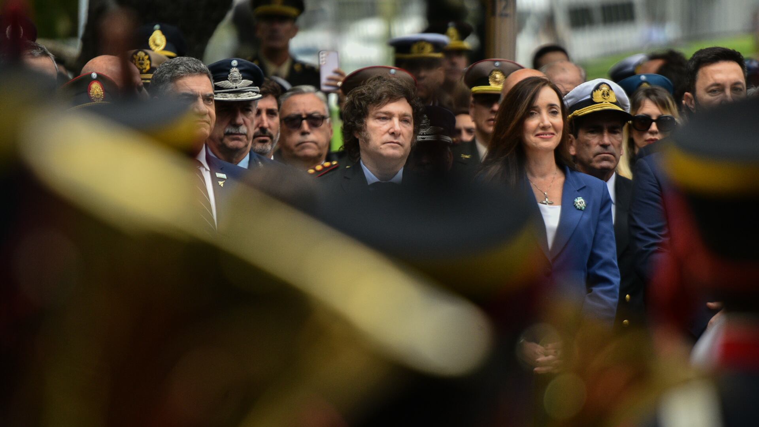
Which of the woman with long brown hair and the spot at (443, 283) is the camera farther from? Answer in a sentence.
Of the woman with long brown hair and the spot at (443, 283), the camera is farther from the woman with long brown hair.
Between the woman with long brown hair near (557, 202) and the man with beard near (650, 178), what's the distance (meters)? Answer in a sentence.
The straight-line distance between the woman with long brown hair near (557, 202) and the man with beard near (650, 178) is 0.30 metres.
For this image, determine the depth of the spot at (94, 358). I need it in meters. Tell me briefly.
The depth at the spot at (94, 358) is 2.43 metres.
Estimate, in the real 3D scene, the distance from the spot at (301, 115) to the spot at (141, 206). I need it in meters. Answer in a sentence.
distance from the spot at (301, 115) to the spot at (141, 206) is roughly 2.76 metres
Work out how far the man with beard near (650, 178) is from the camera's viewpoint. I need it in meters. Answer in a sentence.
Seen from the camera, the man with beard near (650, 178) lies at a depth of 4.30 metres.
